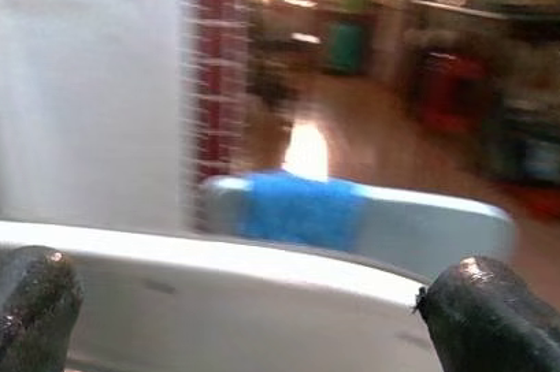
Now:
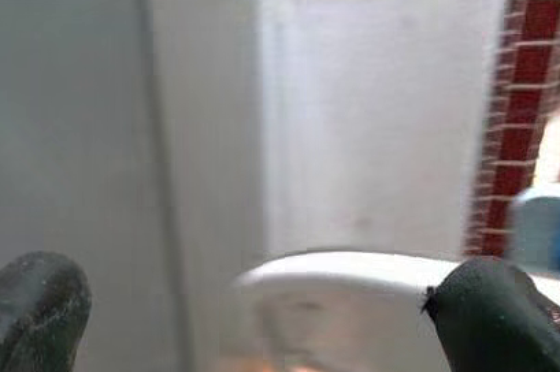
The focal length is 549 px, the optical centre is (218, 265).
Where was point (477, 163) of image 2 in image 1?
[186, 161]
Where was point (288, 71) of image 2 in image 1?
[11, 82]
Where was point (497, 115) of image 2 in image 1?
[197, 122]
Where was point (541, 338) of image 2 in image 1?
on the gripper
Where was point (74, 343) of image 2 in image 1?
on the gripper
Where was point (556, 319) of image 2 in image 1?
on the gripper
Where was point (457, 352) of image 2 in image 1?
on the gripper
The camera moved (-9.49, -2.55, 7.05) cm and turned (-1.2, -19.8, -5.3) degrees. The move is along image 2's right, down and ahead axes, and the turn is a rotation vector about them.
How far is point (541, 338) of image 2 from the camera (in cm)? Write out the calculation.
Same point in image 1: it moves with the camera, so can't triangulate
Depth by eye: about 7.2 cm
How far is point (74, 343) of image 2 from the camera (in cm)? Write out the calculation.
Same point in image 1: it moves with the camera, so can't triangulate
Depth by eye: about 9.6 cm
